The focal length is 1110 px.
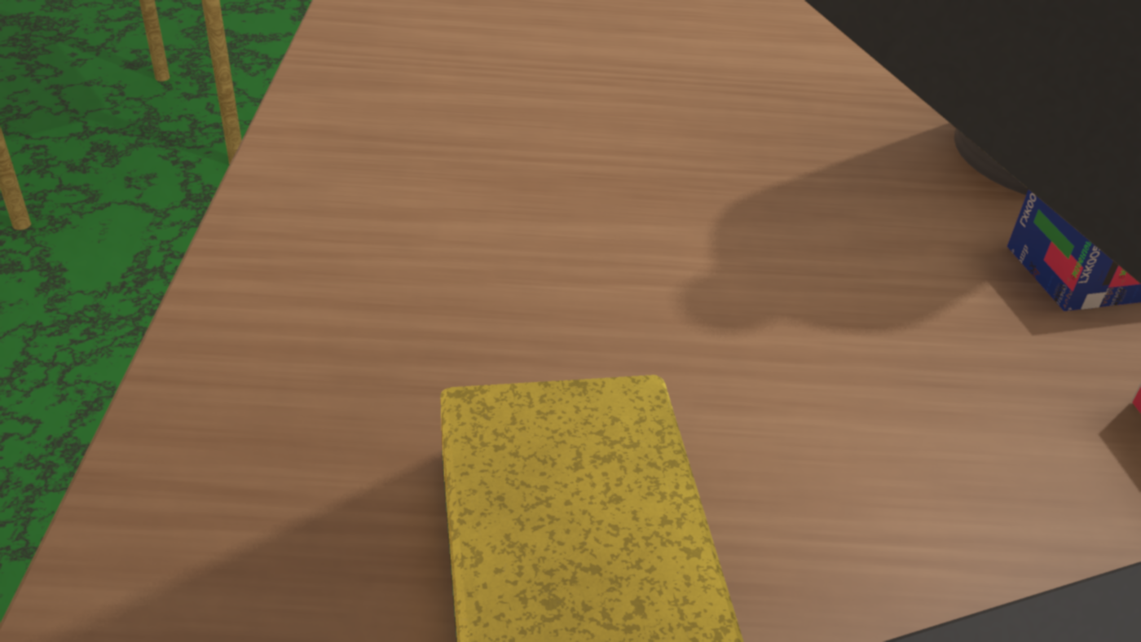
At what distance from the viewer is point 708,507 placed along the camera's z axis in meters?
0.35

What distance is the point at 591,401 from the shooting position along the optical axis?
0.34 meters

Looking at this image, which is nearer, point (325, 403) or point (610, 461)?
point (610, 461)

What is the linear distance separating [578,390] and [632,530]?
0.184ft

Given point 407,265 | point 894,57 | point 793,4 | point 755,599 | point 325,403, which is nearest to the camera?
point 894,57

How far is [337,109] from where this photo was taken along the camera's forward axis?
52.8 centimetres

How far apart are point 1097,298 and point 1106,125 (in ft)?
0.72

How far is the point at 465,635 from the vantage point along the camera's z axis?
0.27 metres

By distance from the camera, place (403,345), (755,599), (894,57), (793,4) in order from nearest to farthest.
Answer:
(894,57)
(755,599)
(403,345)
(793,4)

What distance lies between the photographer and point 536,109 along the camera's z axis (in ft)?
1.77

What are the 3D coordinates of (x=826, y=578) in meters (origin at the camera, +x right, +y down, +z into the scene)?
(0.077, 0.077, 0.332)

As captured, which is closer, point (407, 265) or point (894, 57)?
point (894, 57)

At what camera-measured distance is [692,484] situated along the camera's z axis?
316 millimetres

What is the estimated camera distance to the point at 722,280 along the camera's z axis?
0.44 m

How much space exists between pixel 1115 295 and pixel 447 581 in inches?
11.36

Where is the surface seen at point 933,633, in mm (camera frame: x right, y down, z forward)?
(101, 87, 307)

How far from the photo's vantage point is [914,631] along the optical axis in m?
0.32

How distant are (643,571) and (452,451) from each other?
67mm

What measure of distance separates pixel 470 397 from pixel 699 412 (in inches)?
3.48

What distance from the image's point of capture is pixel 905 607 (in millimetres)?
325

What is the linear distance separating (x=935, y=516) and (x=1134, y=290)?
0.510ft

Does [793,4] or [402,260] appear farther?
[793,4]

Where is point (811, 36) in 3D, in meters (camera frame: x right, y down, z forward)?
(0.134, -0.159, 0.617)
